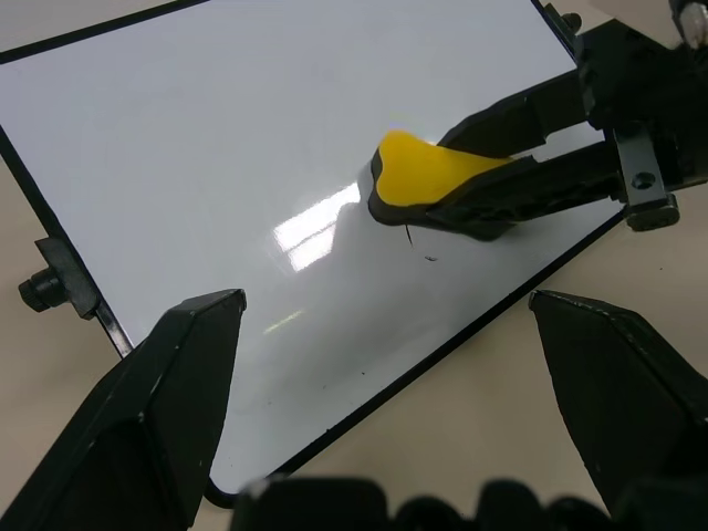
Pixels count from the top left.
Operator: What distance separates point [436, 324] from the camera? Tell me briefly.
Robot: Along the camera's viewing axis, point [436, 324] is 0.191 m out.
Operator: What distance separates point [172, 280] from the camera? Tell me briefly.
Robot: Along the camera's viewing axis, point [172, 280] is 0.159 m out.
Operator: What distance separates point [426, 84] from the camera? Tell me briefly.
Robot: Along the camera's viewing axis, point [426, 84] is 0.220 m out.
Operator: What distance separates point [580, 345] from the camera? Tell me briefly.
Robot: Along the camera's viewing axis, point [580, 345] is 0.085 m out.
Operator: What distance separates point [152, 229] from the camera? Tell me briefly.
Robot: Along the camera's viewing axis, point [152, 229] is 0.162 m out.
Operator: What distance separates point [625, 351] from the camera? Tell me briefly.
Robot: Along the camera's viewing axis, point [625, 351] is 0.071 m out.
